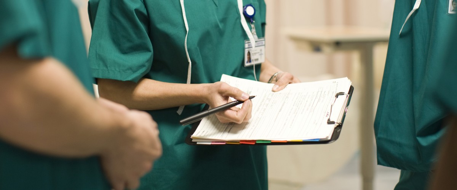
<question>How far does the metal clipboard clip lie from the point of view of this shot in mm?</question>
<answer>around 1126 mm</answer>
<question>Give the depth of the black pen near column 211, row 112 relative to the camera. Report lengths in mm.</question>
<answer>around 1116 mm</answer>
<question>If I'm looking through this camera, how far away is pixel column 211, row 21 in mm?</question>
<answer>around 1223 mm</answer>
<question>Which is nearer in depth, pixel column 175, row 60 or the clipboard?</question>
<answer>the clipboard</answer>
